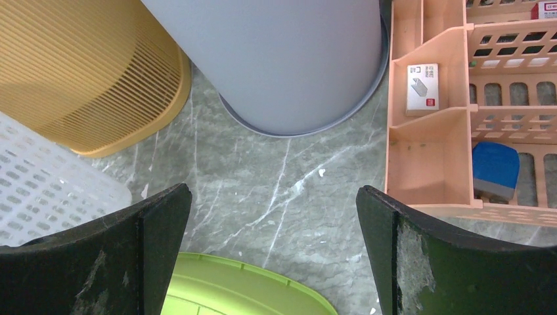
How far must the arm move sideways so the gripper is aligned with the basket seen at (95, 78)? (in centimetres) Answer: 20 cm to the left.
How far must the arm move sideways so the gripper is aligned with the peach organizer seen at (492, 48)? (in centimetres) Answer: 21 cm to the right.
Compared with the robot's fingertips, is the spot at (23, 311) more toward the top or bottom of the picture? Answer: Bottom.
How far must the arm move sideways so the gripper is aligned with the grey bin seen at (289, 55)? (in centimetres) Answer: 1 cm to the right.
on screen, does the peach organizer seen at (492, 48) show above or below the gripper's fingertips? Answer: Above.
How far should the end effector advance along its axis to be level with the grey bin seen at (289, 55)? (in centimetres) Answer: About 14 cm.
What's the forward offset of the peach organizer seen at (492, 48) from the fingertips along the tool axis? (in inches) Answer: About 7 in.
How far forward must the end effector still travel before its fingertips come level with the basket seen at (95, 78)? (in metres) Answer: About 0.18 m.
